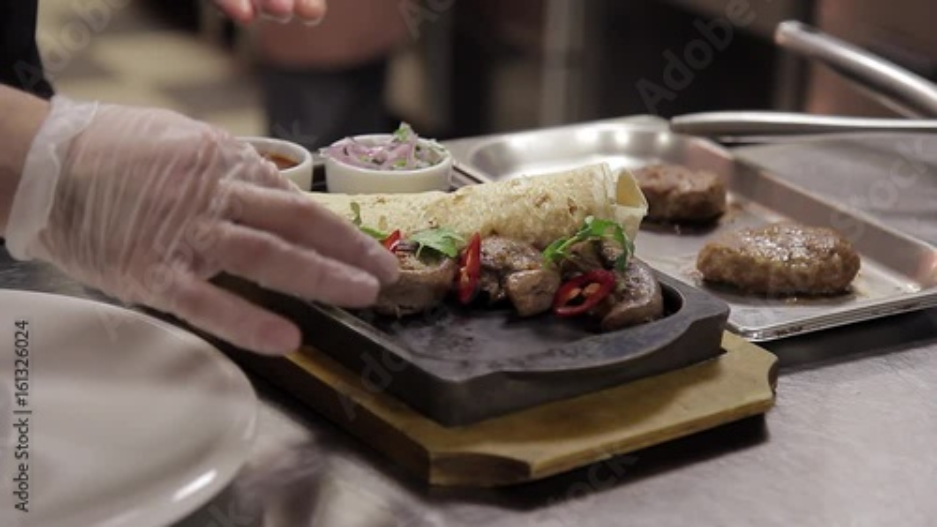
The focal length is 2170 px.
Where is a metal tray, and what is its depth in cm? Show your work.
Pixel: (499, 351)
Opposite edges: (218, 280), (720, 351)
Span in pixels = sqrt((720 - 218)^2 + (351 - 280)^2) = 507 px
Physical span ≈ 24.6 cm
Depth = focal length * physical span / span in pixels = 2170 * 24.6 / 507 = 105.3 cm
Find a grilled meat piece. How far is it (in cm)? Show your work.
Pixel: (782, 261)
Opposite edges: (698, 259), (859, 263)
Span in pixels = sqrt((859 - 698)^2 + (263 - 259)^2) = 161 px
Physical span ≈ 8.9 cm
Depth = focal length * physical span / span in pixels = 2170 * 8.9 / 161 = 120.0 cm
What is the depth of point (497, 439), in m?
1.015
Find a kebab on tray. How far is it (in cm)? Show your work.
Pixel: (518, 246)
Opposite edges: (312, 194), (653, 272)
Span in pixels = sqrt((653 - 312)^2 + (272 - 194)^2) = 350 px
Physical span ≈ 18.3 cm
Depth = focal length * physical span / span in pixels = 2170 * 18.3 / 350 = 113.5 cm
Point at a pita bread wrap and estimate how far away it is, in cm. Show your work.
Pixel: (505, 205)
Opposite edges: (317, 201), (643, 201)
Span in pixels = 643 - 317 = 326 px
Physical span ≈ 17.6 cm
Depth = focal length * physical span / span in pixels = 2170 * 17.6 / 326 = 117.2 cm
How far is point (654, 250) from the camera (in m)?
1.281
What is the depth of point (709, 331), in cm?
109.0
